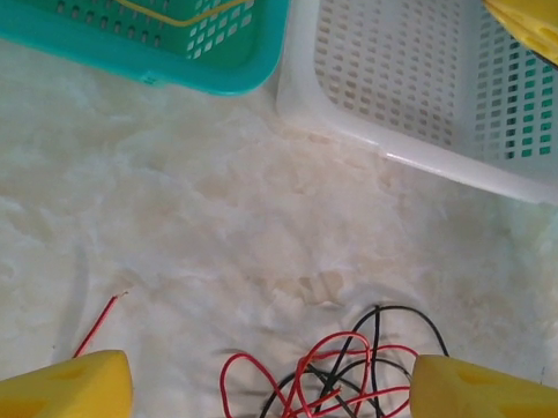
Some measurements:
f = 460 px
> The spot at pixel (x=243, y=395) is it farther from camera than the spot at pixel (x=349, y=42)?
no
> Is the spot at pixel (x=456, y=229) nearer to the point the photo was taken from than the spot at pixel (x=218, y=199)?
no
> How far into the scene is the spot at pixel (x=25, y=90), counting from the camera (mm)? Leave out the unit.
274
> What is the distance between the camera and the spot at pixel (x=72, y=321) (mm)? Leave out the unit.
271
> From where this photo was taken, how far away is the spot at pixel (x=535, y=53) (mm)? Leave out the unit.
175
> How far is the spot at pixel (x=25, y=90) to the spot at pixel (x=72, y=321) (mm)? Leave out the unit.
144
